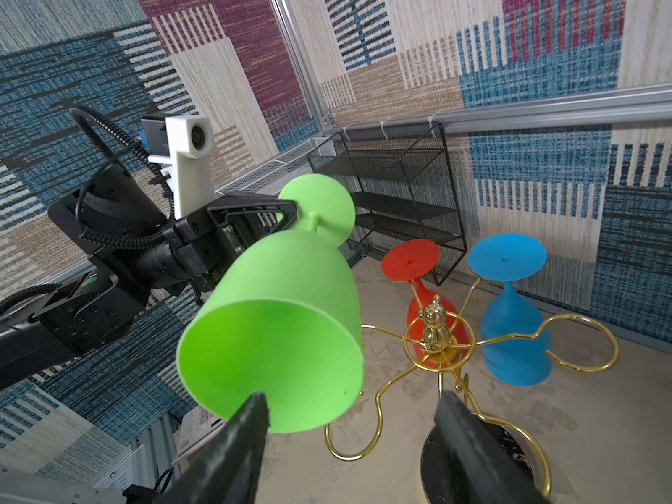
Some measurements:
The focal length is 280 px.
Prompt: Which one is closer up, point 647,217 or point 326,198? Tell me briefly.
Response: Point 326,198 is in front.

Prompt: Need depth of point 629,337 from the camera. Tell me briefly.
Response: I'd estimate 0.474 m.

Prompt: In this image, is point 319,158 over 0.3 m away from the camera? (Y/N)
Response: Y.

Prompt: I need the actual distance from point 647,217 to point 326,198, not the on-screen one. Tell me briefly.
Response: Around 0.495 m, point to point.

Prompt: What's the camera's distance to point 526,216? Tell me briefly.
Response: Maybe 0.536 m.

